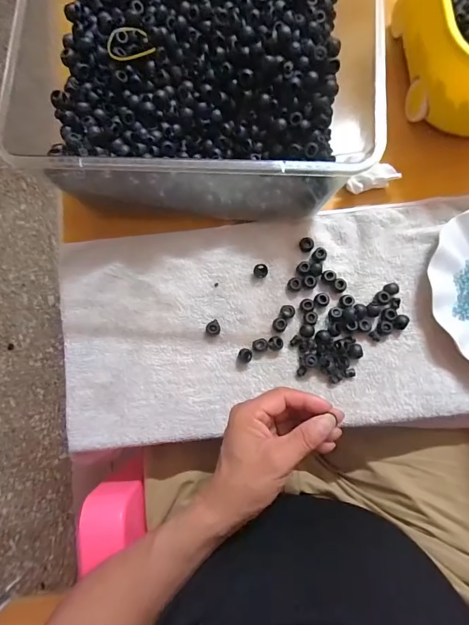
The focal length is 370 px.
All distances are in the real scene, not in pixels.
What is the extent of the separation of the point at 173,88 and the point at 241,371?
0.299 metres

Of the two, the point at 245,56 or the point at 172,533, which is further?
the point at 245,56

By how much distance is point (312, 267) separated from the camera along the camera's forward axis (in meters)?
0.400

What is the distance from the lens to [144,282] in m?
0.403

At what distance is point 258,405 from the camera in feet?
1.041

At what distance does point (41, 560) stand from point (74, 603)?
631 millimetres

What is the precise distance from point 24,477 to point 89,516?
1.926 ft

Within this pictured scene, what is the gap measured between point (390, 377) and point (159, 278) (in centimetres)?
26.7

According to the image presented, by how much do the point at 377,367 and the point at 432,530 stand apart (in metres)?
0.187

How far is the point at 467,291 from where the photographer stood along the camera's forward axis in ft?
1.290

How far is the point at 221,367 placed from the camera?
1.272 ft

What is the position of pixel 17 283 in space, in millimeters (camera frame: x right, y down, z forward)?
(-562, -75, 914)

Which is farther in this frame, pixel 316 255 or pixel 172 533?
pixel 316 255

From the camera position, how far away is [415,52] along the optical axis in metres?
0.414

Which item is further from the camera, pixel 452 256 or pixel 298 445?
pixel 452 256

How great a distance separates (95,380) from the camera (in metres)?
0.381

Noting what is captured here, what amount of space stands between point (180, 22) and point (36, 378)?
0.813 m

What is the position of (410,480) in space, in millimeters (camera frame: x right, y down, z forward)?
(196, 189, 414)

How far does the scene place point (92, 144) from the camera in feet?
1.186

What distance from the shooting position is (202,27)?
377 mm

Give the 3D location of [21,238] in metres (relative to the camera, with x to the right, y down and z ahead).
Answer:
(-0.578, -0.200, 0.967)
